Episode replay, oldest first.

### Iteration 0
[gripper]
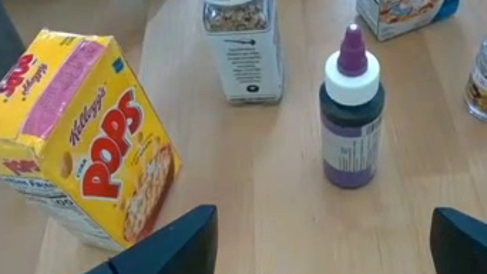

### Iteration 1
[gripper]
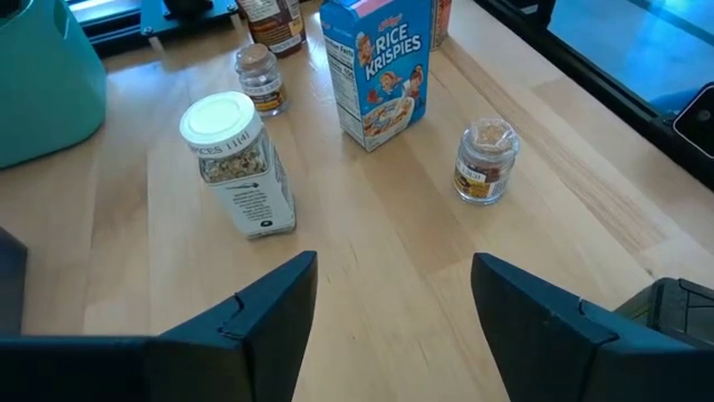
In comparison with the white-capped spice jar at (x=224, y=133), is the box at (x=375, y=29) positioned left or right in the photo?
right
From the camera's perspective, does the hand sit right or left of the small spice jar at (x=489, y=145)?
left
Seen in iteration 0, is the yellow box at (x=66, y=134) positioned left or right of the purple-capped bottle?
left
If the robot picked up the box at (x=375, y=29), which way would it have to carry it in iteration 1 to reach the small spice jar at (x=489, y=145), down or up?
down
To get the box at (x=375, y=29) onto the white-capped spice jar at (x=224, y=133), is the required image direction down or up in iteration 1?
down
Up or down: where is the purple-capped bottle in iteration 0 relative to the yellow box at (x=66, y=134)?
up
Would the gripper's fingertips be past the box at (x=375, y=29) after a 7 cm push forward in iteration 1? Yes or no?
no
